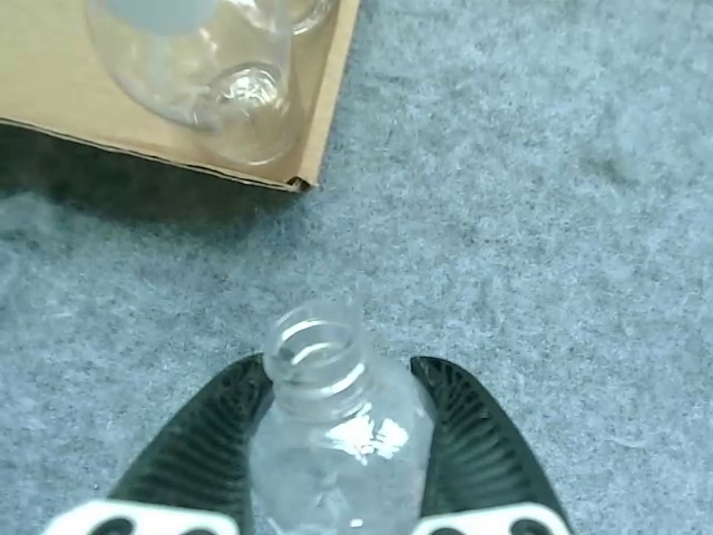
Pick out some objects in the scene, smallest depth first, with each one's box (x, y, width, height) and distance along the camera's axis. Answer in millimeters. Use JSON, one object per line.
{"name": "brown cardboard box", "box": [0, 0, 360, 191], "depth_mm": 179}
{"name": "clear glass flask", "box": [87, 0, 215, 165], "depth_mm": 184}

